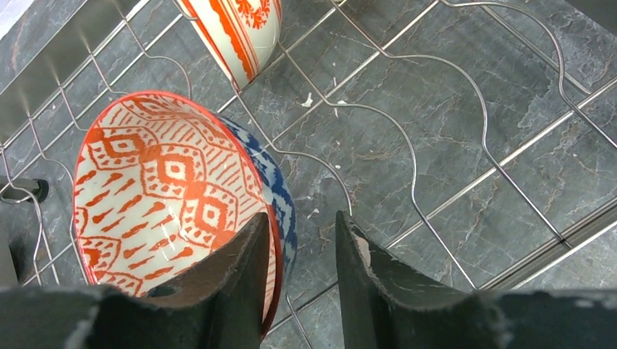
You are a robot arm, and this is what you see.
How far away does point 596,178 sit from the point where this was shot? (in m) Roughly 0.179 metres from the viewpoint.
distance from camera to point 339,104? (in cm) Estimated at 23.8 centimetres.
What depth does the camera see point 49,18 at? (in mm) About 390 millimetres.
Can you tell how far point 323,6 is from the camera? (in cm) The camera is 25.7 centimetres from point 323,6.
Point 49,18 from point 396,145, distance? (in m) Close to 0.412 metres.
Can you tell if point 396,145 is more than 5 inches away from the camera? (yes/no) yes
